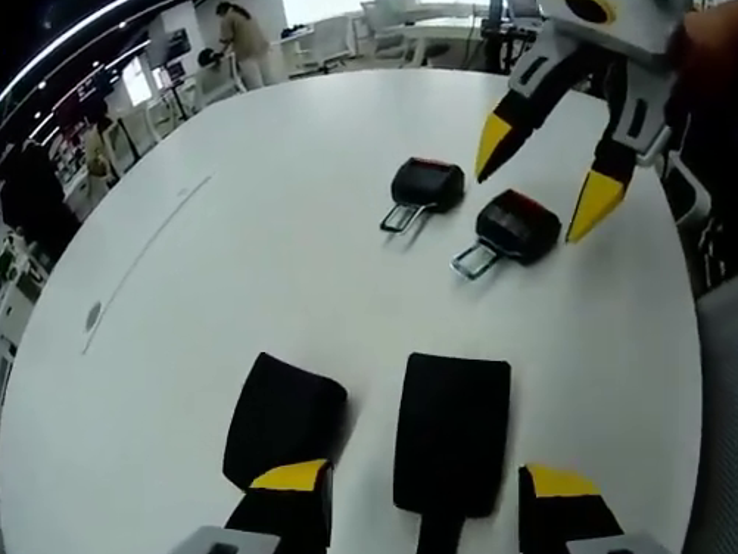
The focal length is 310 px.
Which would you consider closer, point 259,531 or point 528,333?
point 259,531

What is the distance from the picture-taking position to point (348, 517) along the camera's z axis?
127mm

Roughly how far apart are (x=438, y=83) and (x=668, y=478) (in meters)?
0.593

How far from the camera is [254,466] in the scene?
129 millimetres

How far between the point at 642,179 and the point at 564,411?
0.300 metres

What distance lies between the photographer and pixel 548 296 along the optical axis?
181mm

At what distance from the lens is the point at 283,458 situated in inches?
5.09

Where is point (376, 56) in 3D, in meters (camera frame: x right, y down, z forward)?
(-0.032, -2.182, 2.552)

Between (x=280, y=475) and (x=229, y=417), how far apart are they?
108 mm

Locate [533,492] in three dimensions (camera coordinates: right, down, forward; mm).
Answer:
(48, 65, 69)

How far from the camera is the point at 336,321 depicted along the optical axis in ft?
0.657

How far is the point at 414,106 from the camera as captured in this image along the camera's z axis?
0.397 m

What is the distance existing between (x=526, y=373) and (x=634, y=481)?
0.317ft

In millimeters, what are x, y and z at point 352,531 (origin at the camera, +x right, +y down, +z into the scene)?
(-14, 127, 122)

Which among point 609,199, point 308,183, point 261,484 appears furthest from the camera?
point 308,183

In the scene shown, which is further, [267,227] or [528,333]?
[267,227]

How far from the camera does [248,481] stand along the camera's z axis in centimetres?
12.8

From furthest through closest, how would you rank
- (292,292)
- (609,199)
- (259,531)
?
(292,292), (609,199), (259,531)

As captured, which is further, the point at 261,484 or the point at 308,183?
the point at 308,183

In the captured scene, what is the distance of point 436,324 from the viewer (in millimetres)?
185

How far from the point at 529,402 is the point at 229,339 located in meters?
0.202

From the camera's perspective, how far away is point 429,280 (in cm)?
20.6
